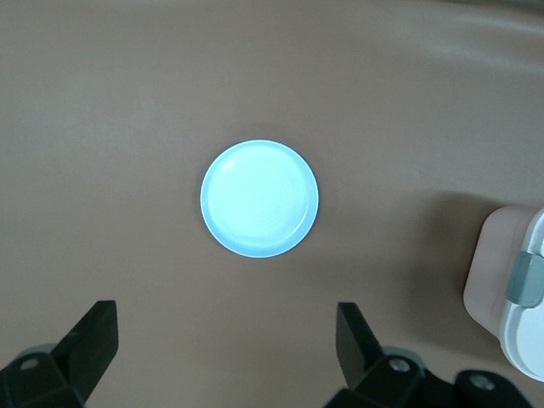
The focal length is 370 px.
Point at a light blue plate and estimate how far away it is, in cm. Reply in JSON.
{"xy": [259, 196], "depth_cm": 60.2}
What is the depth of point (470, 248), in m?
0.610
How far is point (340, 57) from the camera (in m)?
0.604
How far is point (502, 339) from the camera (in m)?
0.473
